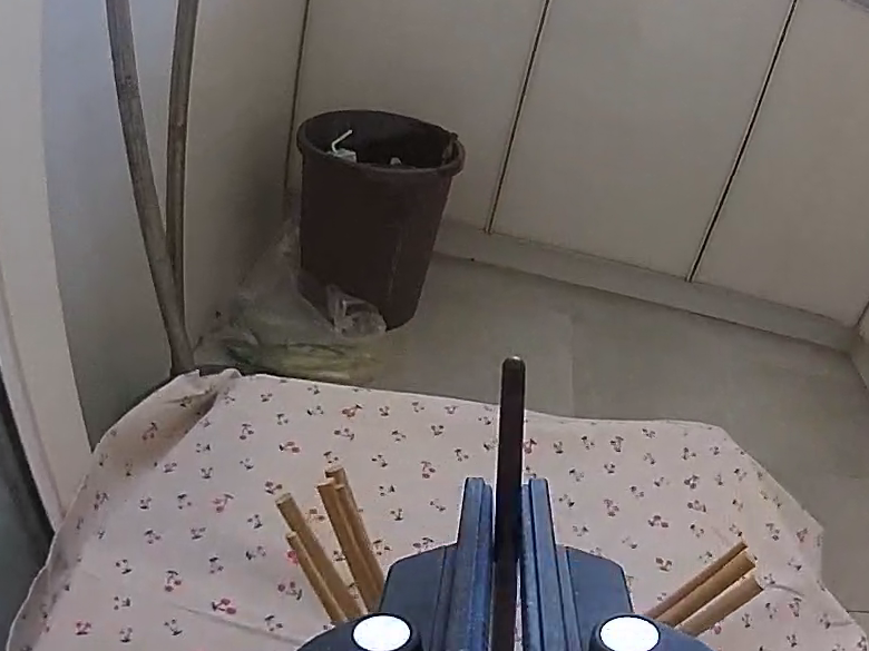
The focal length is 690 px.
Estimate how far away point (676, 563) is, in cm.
50.7
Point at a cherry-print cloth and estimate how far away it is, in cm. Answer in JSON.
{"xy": [680, 487], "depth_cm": 57.7}
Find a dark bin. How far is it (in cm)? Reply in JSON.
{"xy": [371, 210], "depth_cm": 95.7}
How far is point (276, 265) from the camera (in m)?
1.008
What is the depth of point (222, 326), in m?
0.981
